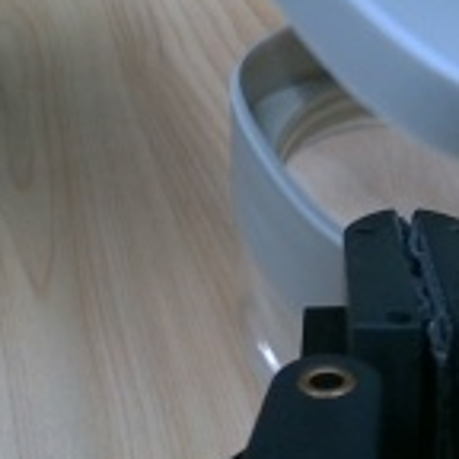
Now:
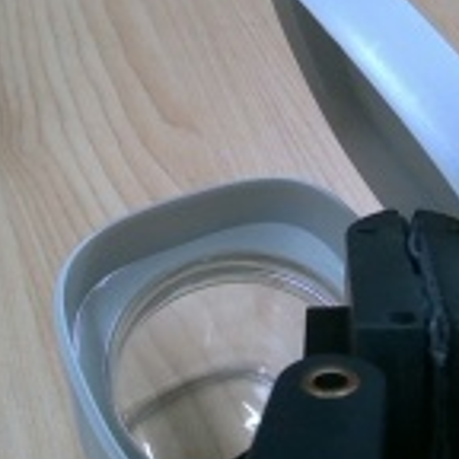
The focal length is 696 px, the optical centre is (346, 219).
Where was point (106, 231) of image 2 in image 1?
[277, 43]
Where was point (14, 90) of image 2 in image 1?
[139, 20]
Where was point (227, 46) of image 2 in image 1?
out of view
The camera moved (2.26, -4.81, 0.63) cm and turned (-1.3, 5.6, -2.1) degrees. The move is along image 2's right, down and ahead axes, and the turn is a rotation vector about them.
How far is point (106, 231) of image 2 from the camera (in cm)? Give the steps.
Same point in image 1: (277, 43)
Lens distortion: small
Without the rotation = (277, 43) rotated by (1.3, -5.6, 2.1) degrees = (214, 20)
Disparity in y = 20 - 231 = -211 px
Pixels from centre = 20 - 219 = -199 px
Depth = (focal length * move down - pixels from centre * move ahead) / disparity = (696 * (-4.81) - (-199) * 0.63) / (-211) = (-3347.76 - (-125.37)) / (-211) = -3222.39 / (-211) = 15.3 cm
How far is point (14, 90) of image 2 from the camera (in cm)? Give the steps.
Same point in image 1: (139, 20)
Lens distortion: small
Without the rotation = (139, 20) rotated by (1.3, -5.6, 2.1) degrees = (69, -13)
Disparity in y = -13 - 90 = -103 px
Pixels from centre = -13 - 219 = -232 px
Depth = (focal length * move down - pixels from centre * move ahead) / disparity = (696 * (-4.81) - (-232) * 0.63) / (-103) = (-3347.76 - (-146.16)) / (-103) = -3201.6 / (-103) = 31.1 cm
